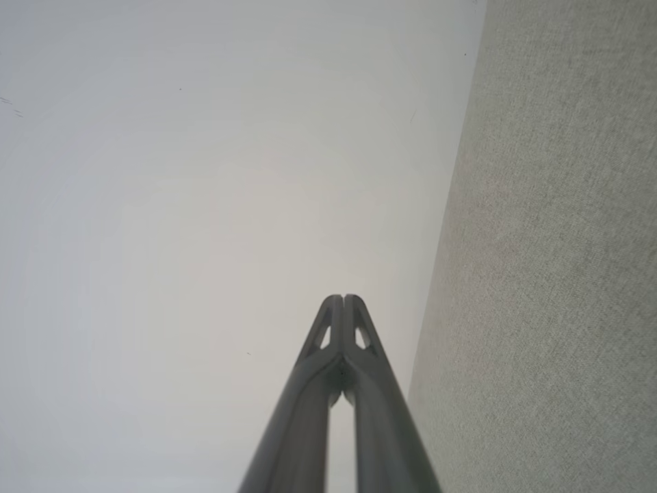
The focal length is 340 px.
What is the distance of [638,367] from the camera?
0.135 metres

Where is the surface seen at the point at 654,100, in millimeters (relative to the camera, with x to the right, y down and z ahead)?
(132, -59, 126)

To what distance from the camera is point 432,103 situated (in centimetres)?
48.7

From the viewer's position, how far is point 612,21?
146mm

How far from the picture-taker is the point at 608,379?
5.97 inches

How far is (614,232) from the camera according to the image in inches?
5.82

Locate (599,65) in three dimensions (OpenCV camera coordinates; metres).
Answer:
(0.133, -0.089, 0.156)

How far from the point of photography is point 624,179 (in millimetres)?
142

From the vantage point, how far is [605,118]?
6.00 inches

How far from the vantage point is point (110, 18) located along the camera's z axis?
0.414 m

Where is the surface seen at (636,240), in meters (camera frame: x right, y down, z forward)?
(0.132, -0.002, 0.136)

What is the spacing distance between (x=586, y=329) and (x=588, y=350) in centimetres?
1.1

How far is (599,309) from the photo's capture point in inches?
6.17

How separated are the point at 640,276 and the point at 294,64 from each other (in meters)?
0.453
